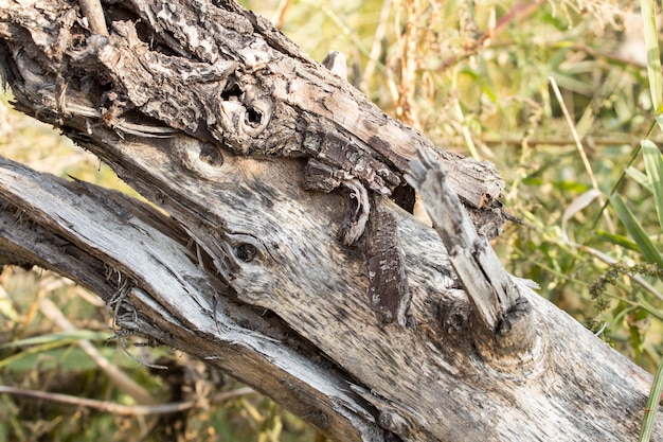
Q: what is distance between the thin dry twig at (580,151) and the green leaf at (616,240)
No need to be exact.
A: about 8 centimeters
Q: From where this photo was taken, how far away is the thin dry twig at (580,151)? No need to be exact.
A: about 74 centimeters
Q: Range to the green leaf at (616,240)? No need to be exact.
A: about 69 centimeters
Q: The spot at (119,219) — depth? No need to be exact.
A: about 59 centimeters
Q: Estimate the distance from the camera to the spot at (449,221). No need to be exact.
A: about 49 centimeters
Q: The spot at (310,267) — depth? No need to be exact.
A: about 56 centimeters
